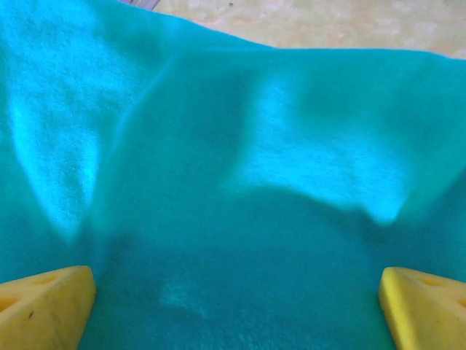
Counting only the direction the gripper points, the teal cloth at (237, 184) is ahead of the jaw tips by 2.3 centimetres.
